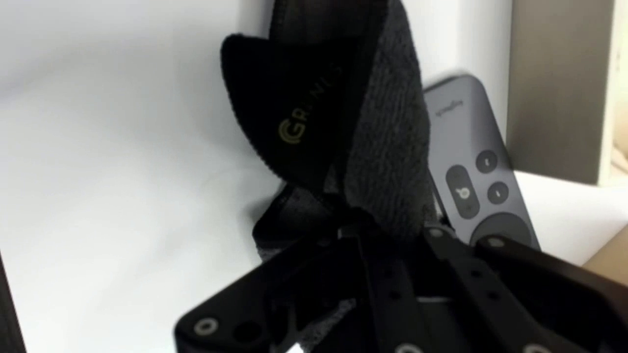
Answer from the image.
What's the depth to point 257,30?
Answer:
18.4cm
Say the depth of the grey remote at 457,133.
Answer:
20.1cm
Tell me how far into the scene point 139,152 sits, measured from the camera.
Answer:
18.5cm
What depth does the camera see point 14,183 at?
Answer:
17.9cm
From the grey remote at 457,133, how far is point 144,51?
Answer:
16.9cm
